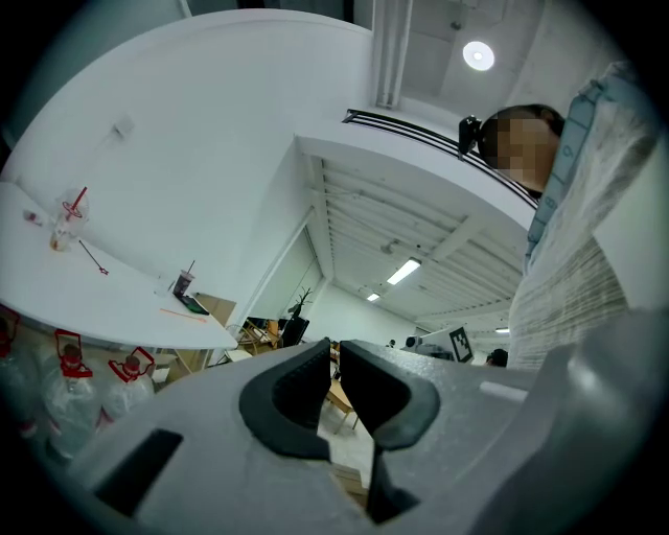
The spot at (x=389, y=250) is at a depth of 219 cm.
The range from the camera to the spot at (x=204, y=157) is 72 cm.
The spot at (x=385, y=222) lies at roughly 230 cm from the camera.
